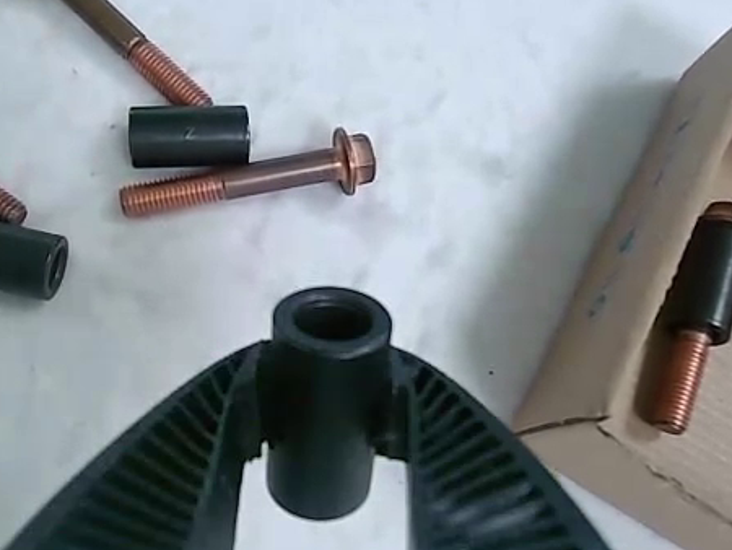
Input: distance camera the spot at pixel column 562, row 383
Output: 19 centimetres
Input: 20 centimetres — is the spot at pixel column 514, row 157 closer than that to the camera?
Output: Nope
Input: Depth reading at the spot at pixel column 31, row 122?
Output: 21 centimetres
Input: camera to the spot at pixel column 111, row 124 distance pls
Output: 21 centimetres
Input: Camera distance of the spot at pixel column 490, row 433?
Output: 11 centimetres
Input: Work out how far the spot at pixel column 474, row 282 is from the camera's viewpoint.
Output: 22 centimetres
